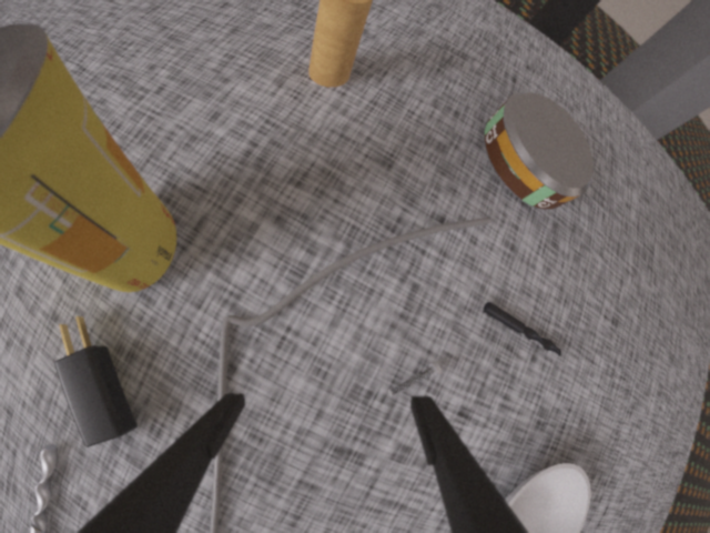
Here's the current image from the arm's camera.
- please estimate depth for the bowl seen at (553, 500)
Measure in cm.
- 17.0 centimetres
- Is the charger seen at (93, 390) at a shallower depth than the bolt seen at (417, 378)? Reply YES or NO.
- YES
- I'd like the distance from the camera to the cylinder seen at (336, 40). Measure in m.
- 0.164 metres
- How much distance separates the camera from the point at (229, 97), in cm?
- 18.9 centimetres
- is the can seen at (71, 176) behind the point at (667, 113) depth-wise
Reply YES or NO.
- NO
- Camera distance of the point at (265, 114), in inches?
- 7.5 inches
